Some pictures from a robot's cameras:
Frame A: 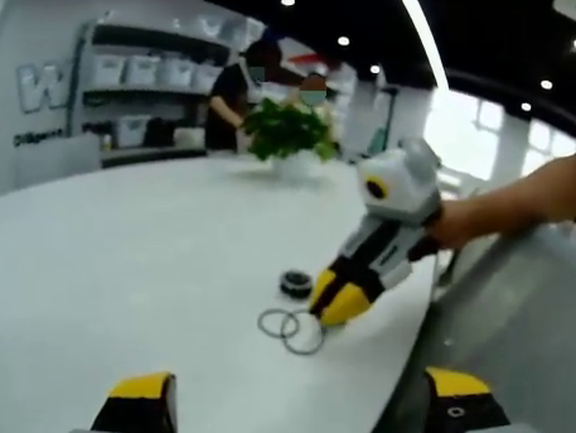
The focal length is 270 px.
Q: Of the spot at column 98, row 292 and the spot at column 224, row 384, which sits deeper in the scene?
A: the spot at column 98, row 292
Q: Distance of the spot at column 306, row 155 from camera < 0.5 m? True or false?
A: false
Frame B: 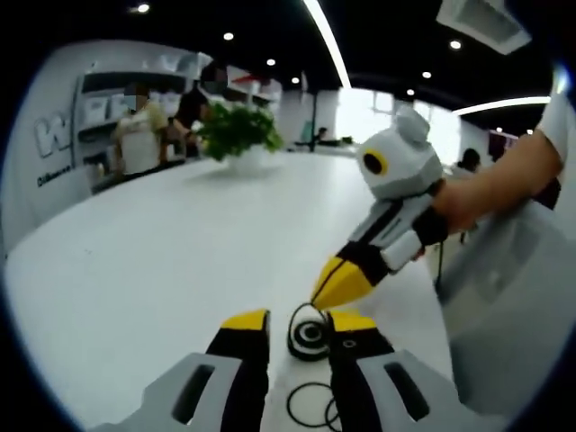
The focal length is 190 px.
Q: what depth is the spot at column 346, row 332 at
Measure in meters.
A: 0.079 m
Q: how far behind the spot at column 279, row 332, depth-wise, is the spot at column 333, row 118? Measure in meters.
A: 4.274 m
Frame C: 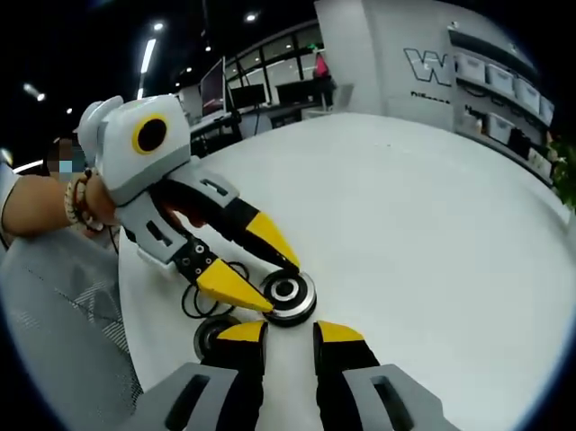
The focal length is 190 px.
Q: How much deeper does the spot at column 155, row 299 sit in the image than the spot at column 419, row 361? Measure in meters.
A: 0.071 m
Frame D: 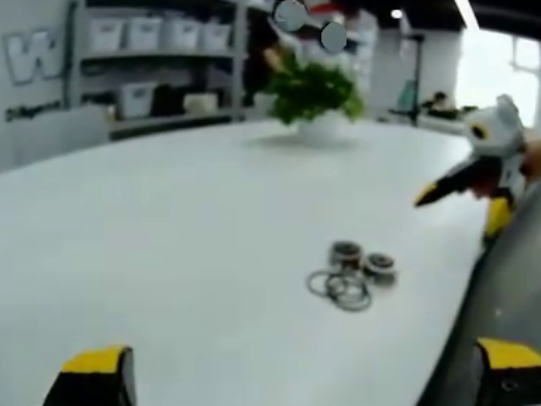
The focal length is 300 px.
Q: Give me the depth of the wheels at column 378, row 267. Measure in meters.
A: 0.308 m
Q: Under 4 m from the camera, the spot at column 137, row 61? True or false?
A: true
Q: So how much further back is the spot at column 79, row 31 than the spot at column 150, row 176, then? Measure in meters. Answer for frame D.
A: 0.865 m
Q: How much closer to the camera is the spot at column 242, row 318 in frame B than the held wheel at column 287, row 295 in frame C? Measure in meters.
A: 0.035 m
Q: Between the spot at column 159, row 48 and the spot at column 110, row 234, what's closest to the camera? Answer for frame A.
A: the spot at column 110, row 234
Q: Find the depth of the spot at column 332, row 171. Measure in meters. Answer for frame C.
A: 0.312 m
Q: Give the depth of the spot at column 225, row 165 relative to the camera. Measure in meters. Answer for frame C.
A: 0.431 m
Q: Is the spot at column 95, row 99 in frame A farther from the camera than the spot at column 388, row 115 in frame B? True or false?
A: false
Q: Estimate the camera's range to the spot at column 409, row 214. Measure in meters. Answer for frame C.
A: 0.203 m
